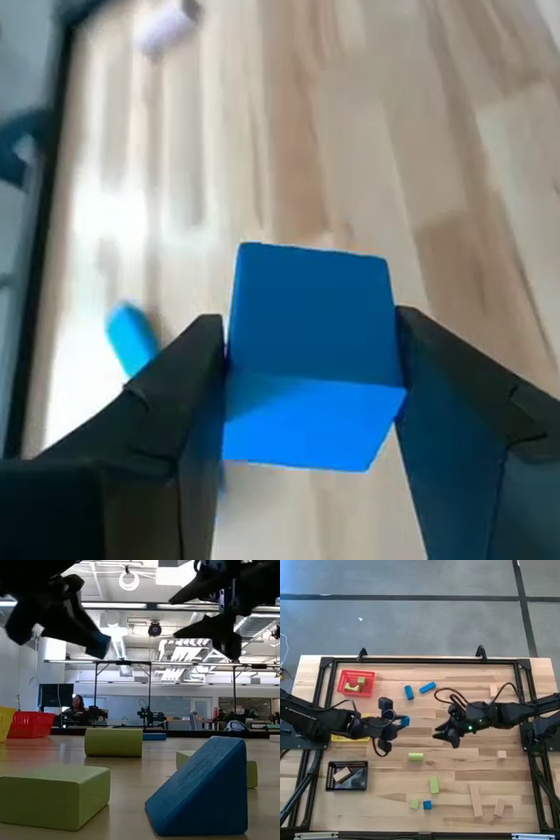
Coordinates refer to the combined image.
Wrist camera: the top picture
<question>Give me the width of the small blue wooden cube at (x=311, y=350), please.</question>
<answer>2.8 centimetres</answer>
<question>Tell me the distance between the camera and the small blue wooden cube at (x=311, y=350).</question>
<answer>9.3 centimetres</answer>
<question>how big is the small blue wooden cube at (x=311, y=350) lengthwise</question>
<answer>3.9 centimetres</answer>
